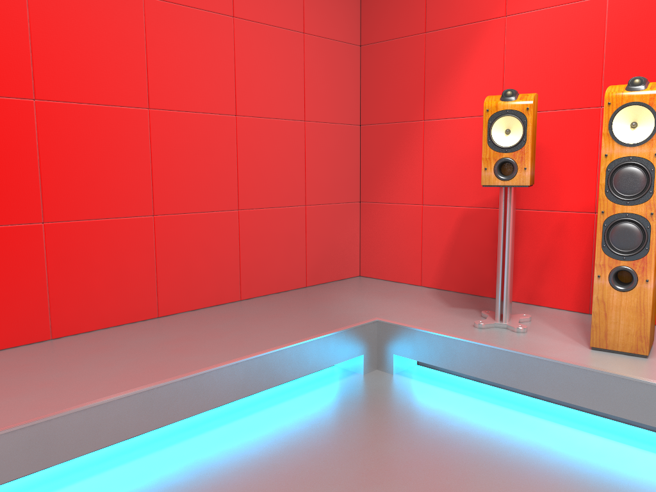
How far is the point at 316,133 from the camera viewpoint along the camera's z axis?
3.43m

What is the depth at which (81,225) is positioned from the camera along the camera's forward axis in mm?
2473

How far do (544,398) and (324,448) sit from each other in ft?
3.31

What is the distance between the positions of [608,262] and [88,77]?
226 centimetres

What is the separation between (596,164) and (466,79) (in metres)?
0.86

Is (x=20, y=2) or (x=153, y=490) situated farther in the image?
(x=20, y=2)

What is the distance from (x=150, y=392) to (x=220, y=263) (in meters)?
1.19

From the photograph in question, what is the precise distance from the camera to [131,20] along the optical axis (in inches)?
100

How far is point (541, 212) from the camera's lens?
292cm

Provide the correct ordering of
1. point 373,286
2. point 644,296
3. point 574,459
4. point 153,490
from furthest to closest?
1. point 373,286
2. point 644,296
3. point 574,459
4. point 153,490

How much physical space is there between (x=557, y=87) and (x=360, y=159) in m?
1.34

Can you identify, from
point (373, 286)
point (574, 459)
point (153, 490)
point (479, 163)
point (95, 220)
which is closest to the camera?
point (153, 490)

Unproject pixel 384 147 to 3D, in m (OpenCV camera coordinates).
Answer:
(0.36, -0.63, 3.59)

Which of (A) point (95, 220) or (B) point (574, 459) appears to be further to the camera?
(A) point (95, 220)

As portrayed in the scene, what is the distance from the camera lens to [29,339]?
7.74 feet

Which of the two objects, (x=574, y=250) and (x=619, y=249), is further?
(x=574, y=250)

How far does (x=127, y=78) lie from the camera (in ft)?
8.41

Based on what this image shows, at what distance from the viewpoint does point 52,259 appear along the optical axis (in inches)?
94.4

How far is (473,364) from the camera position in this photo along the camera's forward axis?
93.7 inches

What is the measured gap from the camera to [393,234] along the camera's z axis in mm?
3606

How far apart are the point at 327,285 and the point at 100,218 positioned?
1480 mm

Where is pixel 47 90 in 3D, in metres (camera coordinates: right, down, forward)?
(-1.15, -0.64, 2.33)

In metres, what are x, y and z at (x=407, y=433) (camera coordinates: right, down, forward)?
(0.29, 0.69, 2.09)
